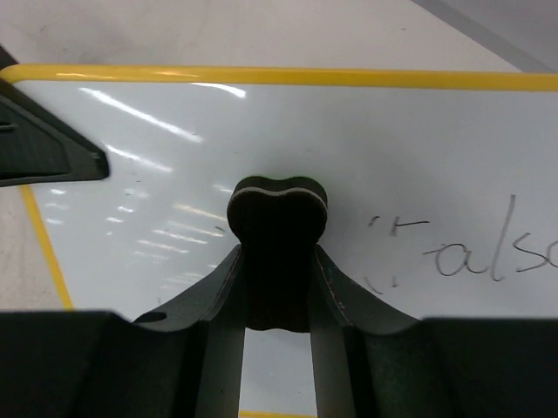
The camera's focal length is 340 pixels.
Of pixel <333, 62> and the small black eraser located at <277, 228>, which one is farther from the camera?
pixel <333, 62>
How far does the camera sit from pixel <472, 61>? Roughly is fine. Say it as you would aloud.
three hundred fourteen millimetres
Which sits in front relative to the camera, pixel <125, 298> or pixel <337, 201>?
pixel <337, 201>
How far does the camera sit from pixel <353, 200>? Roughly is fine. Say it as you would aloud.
one hundred fifty-four millimetres
